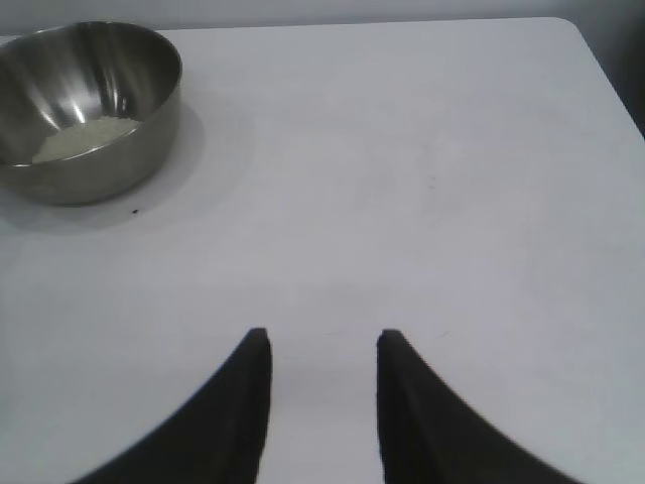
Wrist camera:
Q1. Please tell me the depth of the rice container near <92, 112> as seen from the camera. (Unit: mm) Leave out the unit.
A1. 533

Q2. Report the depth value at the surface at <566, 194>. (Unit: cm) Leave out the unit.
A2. 44.5

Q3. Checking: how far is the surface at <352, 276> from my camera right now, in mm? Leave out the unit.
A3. 401

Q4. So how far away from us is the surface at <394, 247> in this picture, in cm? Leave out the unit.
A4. 41.8

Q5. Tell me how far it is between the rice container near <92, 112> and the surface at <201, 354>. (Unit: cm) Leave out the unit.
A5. 30.7

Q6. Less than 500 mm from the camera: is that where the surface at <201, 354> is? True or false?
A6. true

